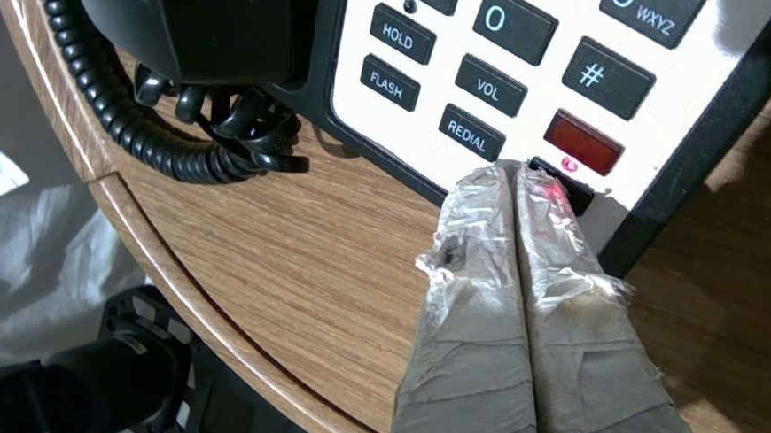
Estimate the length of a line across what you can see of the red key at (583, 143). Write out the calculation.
Physical size ≈ 1.4 cm
Endpoints: (551, 123), (615, 162)
Size in pixels = √((615 - 551)² + (162 - 123)²) = 75 px
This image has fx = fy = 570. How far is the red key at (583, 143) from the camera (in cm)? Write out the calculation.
Depth = focal length × physical size / size in pixels = 570 × 1.4 / 75 = 10.6 cm
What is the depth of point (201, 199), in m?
0.217
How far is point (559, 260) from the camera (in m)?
0.095
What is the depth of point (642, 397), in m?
0.077
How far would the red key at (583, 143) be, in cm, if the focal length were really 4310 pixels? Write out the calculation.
Depth = focal length × physical size / size in pixels = 4310 × 1.4 / 75 = 80.5 cm
